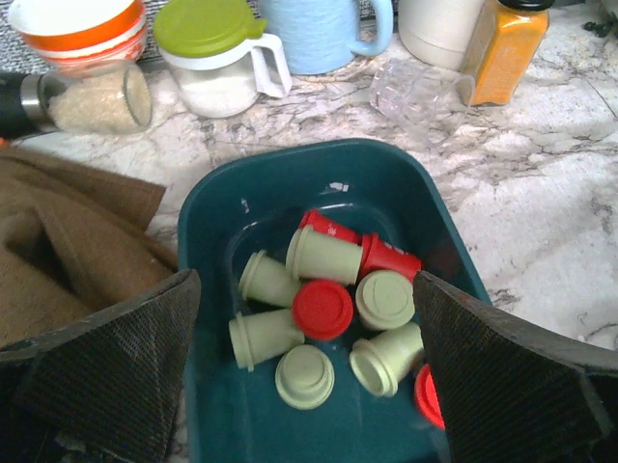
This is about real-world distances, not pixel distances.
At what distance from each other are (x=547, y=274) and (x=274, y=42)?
28.3 cm

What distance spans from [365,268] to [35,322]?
182 millimetres

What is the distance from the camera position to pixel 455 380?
0.102m

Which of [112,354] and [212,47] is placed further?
[212,47]

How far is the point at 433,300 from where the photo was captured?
0.122m

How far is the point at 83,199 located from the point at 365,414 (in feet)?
0.874

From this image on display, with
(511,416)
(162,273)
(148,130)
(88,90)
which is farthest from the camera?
(148,130)

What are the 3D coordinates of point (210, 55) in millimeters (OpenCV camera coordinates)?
(-78, -142, 300)

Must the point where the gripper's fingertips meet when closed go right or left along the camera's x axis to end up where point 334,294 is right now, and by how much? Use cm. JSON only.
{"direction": "right", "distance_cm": 2.2}

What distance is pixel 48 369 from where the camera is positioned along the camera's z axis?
6.5 cm

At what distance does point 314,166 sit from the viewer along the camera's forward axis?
0.886 ft

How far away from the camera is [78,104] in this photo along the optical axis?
327 mm

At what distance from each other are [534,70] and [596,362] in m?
0.417

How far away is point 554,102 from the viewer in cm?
36.1

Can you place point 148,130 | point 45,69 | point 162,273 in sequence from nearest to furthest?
1. point 162,273
2. point 148,130
3. point 45,69

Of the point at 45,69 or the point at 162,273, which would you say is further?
the point at 45,69

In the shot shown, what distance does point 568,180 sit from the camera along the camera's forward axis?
316mm

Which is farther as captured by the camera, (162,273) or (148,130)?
(148,130)

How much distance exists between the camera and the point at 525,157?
1.083ft

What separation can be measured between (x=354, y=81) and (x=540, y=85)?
0.605 ft

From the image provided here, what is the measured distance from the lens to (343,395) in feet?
0.777

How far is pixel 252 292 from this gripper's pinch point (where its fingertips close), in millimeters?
103

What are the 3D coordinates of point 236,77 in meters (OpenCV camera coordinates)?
(-0.065, -0.140, 0.338)

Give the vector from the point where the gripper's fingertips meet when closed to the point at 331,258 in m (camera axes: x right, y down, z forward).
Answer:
(0.020, -0.002, 0.084)

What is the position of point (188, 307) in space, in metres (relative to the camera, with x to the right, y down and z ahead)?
(-0.043, 0.027, 0.136)

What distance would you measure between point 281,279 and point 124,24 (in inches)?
10.99

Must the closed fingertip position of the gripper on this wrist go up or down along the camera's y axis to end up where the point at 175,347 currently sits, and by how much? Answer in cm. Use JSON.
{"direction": "down", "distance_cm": 1.9}
